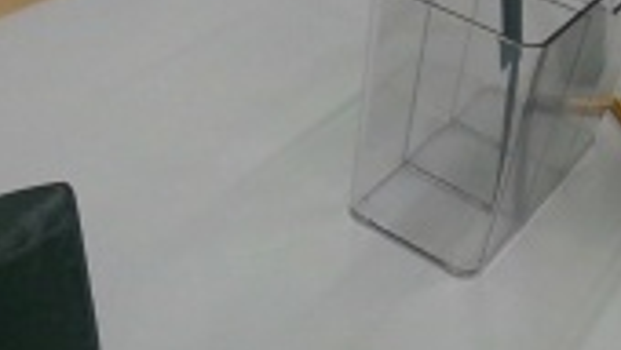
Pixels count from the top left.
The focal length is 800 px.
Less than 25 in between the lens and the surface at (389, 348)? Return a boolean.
True

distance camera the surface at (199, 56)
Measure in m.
About 0.405 m.

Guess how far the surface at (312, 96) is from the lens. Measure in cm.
About 38.4 cm.

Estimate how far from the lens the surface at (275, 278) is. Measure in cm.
About 29.5 cm.

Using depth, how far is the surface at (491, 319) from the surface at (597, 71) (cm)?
About 10.3 cm.

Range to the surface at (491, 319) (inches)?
About 11.1 in.

